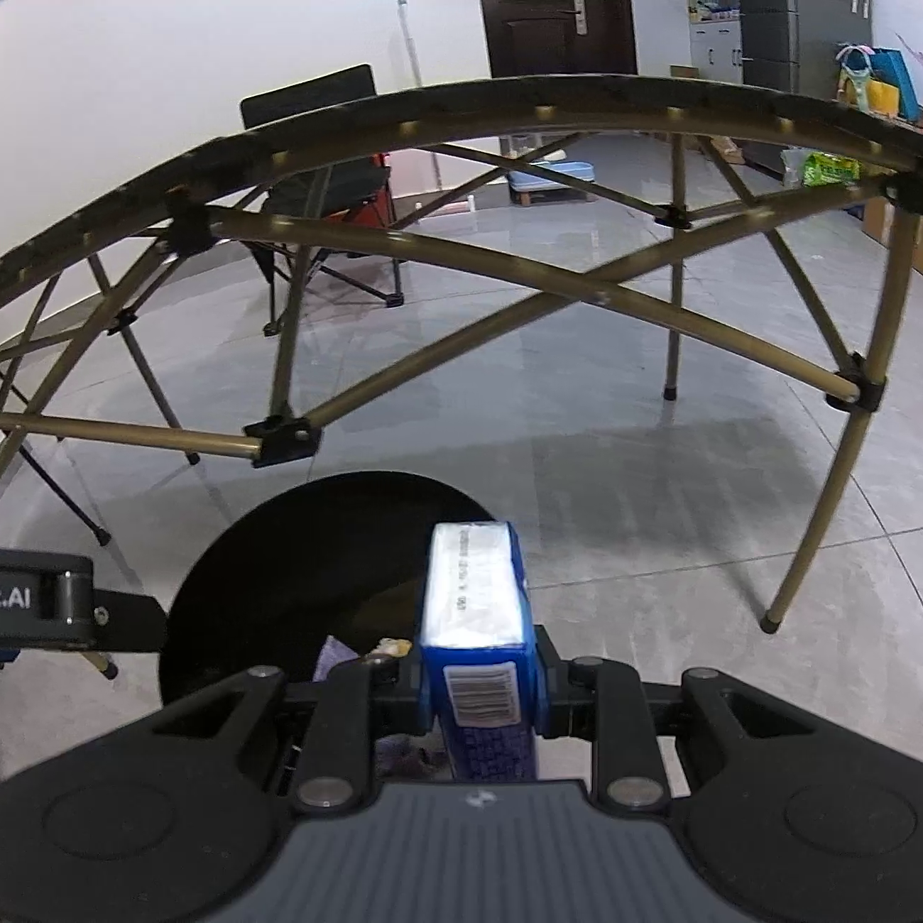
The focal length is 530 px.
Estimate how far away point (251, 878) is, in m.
0.04
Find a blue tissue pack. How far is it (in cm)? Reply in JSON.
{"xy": [475, 632], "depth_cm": 10.4}
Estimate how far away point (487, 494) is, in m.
0.70
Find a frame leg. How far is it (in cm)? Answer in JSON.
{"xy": [806, 552], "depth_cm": 41.2}
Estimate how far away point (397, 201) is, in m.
1.61
